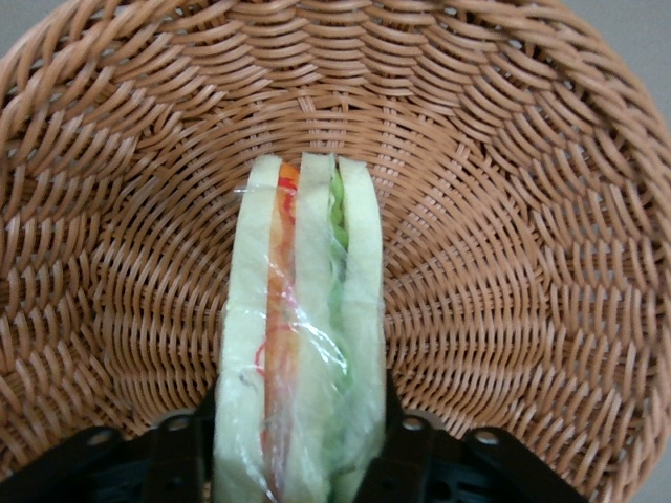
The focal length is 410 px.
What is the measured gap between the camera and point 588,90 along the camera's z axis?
0.137 metres

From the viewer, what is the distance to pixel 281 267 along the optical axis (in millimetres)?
128

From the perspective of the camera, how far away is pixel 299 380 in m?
0.116

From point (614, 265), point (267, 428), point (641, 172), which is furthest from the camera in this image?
point (614, 265)

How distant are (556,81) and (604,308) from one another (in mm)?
100

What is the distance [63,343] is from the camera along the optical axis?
178 millimetres

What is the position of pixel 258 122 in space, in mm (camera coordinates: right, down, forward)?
(-33, -56, 170)

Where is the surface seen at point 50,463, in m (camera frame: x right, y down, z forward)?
(-0.069, 0.050, 0.097)

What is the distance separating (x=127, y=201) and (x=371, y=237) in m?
0.113

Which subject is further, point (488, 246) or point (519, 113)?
point (488, 246)

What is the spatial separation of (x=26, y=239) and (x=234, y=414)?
0.370 ft

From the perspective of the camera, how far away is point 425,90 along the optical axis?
16.4 cm

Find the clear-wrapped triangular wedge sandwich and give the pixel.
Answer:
[301, 335]

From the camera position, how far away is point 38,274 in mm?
165

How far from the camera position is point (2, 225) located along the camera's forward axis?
147 mm

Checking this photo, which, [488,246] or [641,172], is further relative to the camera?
[488,246]

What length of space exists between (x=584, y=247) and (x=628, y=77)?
0.229ft

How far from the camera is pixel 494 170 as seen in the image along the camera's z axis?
0.595 ft
